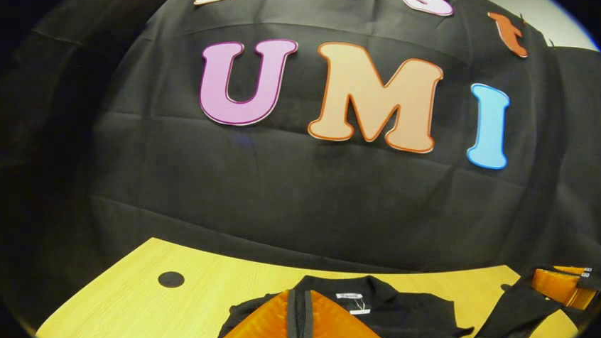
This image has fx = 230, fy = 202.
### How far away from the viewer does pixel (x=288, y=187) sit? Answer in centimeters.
approx. 55.2 centimeters

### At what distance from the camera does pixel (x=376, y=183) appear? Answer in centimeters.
approx. 52.6 centimeters

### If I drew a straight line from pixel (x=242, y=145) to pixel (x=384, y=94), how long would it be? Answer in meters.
approx. 0.381 meters

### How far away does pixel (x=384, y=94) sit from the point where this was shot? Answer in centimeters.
approx. 49.4 centimeters

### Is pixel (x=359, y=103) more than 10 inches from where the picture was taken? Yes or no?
yes

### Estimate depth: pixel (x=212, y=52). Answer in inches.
approx. 22.0 inches

